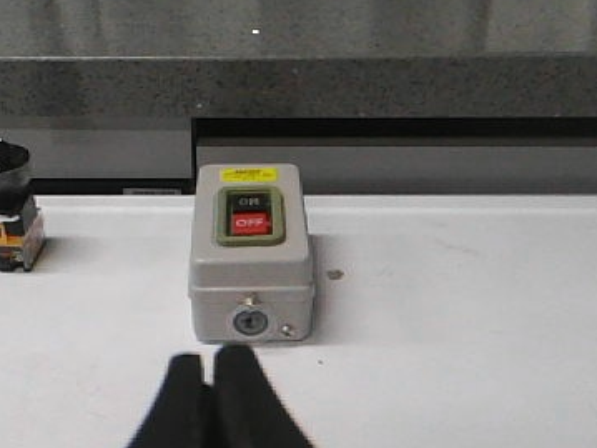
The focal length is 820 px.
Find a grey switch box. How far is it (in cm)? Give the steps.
Position in the image: (251, 253)
Opposite edges: (192, 253), (311, 253)
Apparent span = 311 - 192 = 119 px
Physical span ≈ 5.6 cm
Depth = focal length * physical span / apparent span = 820 * 5.6 / 119 = 38.6 cm
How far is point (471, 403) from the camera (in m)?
0.359
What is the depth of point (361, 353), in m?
0.391
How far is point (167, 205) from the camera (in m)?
0.525
